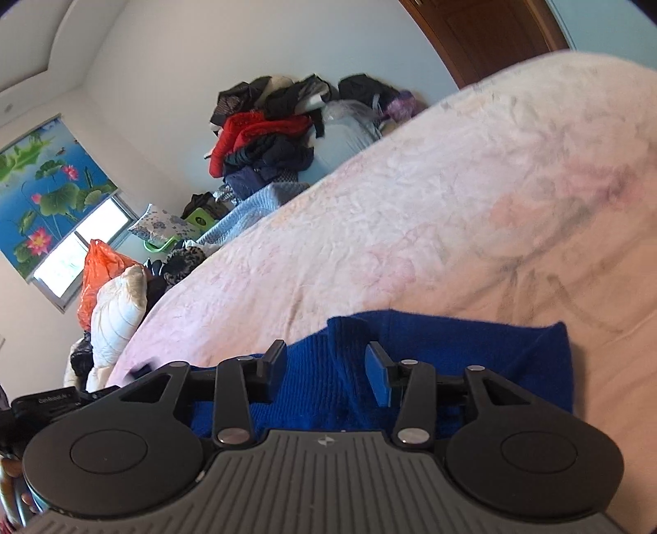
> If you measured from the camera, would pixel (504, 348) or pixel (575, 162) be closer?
pixel (504, 348)
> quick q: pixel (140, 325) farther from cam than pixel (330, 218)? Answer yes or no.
yes
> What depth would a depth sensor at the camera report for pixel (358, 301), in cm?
25.7
